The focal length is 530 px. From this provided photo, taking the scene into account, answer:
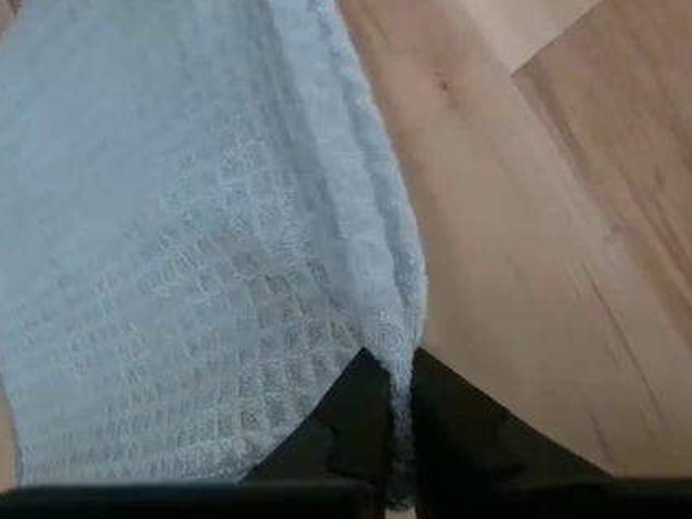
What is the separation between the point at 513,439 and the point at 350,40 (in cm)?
8.8

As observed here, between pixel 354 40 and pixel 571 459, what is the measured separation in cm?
9.3

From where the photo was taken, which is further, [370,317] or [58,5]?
[58,5]

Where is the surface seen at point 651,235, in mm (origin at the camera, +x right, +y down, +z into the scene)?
(50, -4, 88)

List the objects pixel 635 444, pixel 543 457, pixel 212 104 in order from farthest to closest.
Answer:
pixel 212 104 → pixel 635 444 → pixel 543 457

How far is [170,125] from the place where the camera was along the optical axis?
0.445 ft

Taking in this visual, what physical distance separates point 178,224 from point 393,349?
0.07 meters

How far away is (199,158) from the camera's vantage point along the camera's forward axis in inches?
5.14

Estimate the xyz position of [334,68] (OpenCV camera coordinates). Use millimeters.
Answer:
(-2, -40, 112)

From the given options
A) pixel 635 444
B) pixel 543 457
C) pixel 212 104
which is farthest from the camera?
pixel 212 104

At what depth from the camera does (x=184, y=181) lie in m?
0.13

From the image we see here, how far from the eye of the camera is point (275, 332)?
120mm

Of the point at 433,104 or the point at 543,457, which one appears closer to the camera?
the point at 543,457

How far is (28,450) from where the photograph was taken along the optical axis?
183 millimetres

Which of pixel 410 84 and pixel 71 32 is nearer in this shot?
pixel 410 84

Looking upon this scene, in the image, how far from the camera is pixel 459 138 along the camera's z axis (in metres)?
0.11

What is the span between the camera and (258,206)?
0.12m

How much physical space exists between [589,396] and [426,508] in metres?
0.04

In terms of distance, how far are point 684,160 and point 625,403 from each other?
0.04 meters

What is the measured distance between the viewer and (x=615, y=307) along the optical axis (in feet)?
0.30

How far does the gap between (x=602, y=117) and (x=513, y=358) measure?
0.150 ft

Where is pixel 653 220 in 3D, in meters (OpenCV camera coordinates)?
(0.050, -0.006, 0.088)

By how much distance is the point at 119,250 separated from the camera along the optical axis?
5.94 inches
